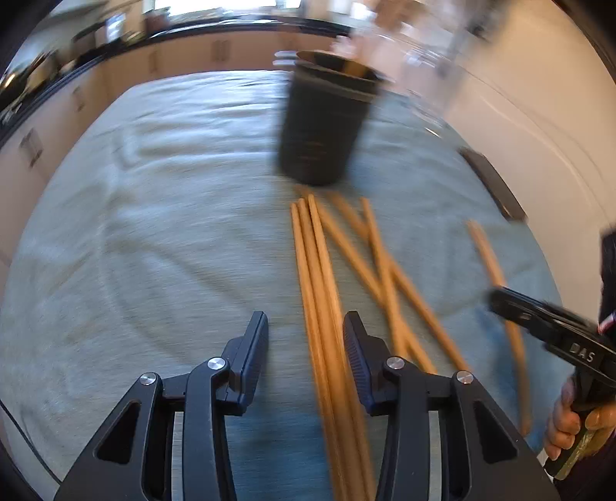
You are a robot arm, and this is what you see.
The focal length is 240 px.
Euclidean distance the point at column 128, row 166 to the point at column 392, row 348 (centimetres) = 28.0
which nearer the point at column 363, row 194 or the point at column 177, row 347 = point at column 177, row 347
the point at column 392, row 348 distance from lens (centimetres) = 13.5
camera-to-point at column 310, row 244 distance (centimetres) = 16.4
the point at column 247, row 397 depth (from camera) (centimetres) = 6.7
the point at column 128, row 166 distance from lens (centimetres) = 17.6
